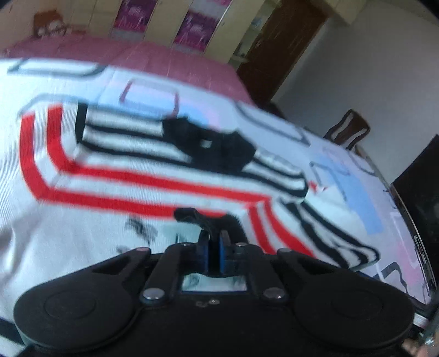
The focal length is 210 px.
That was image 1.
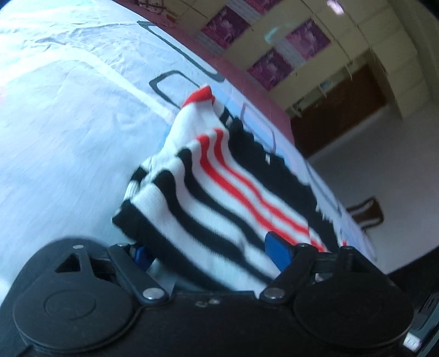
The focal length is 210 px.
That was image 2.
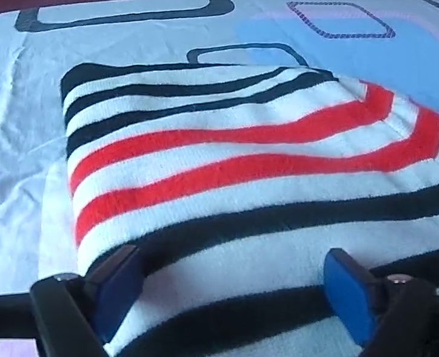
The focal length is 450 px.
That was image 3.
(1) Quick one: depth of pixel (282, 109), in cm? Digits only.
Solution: 25.6
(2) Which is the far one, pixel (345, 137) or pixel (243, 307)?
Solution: pixel (345, 137)
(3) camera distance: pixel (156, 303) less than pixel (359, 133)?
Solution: yep
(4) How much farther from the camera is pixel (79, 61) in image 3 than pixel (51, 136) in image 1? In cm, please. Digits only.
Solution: 20.4
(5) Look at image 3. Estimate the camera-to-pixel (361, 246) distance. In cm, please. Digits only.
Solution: 17.1
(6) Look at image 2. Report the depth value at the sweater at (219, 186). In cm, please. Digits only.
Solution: 19.5
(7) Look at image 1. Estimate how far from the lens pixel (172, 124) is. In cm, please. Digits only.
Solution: 28.7
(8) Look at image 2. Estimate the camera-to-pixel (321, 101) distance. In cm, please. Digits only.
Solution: 263.5
